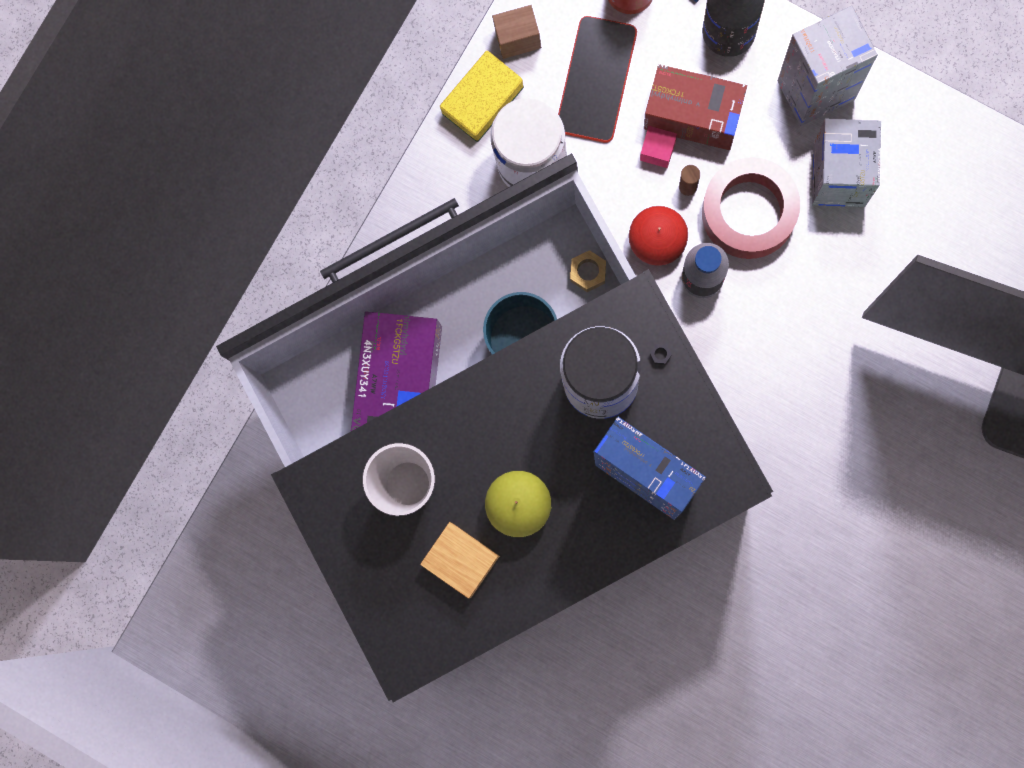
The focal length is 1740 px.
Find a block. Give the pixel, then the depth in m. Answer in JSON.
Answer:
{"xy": [517, 31], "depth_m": 2.104}

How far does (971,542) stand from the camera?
2.06 m

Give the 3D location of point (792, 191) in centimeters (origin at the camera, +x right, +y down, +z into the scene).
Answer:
(33.5, -23.0, 207.3)

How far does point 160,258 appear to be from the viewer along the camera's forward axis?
237.3 cm

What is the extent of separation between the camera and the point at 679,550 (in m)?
2.08

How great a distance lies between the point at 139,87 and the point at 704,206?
67.7 centimetres

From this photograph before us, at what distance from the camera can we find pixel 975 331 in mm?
1873

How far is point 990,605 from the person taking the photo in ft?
6.74

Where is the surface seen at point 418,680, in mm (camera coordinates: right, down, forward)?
(-95, 300, 1758)

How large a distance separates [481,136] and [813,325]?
1.538 ft

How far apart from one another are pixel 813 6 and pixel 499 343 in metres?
1.17

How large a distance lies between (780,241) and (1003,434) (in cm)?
35.1

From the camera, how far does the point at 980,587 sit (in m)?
2.06

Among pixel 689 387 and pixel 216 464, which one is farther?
pixel 216 464

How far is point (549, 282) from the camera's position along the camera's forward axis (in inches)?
76.98

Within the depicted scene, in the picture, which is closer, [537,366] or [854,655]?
[537,366]

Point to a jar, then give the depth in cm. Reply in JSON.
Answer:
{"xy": [526, 139], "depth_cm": 199.6}

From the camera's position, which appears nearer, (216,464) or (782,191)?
(782,191)

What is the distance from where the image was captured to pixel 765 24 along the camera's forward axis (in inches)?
84.55
